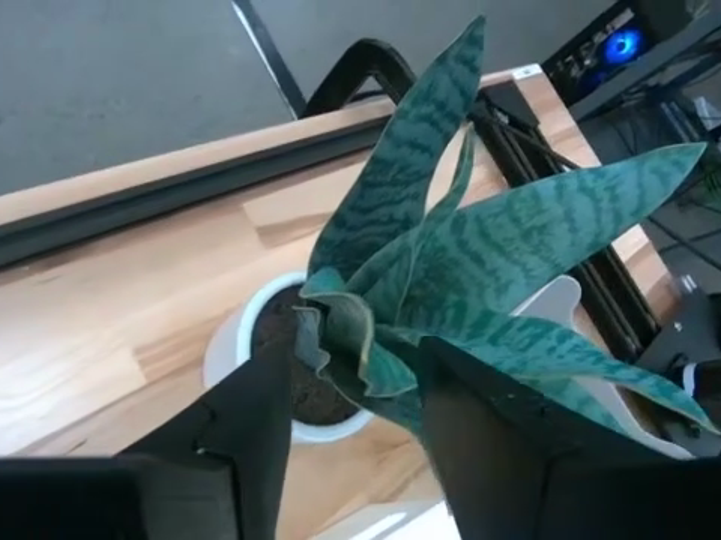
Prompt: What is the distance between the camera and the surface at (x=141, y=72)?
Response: It's about 133.3 cm away.

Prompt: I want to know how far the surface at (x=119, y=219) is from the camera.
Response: I'd estimate 29.1 cm.

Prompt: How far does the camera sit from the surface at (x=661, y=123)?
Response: 229.1 cm, roughly.

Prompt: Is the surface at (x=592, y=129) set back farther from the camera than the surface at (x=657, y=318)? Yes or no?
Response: Yes

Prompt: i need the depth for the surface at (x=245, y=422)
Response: Roughly 6.5 cm.

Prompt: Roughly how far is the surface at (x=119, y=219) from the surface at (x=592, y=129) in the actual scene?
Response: approx 209.9 cm

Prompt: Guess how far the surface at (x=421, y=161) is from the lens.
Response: Approximately 19.5 cm.

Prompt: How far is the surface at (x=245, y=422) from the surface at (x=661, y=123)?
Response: Roughly 269.4 cm in a straight line.

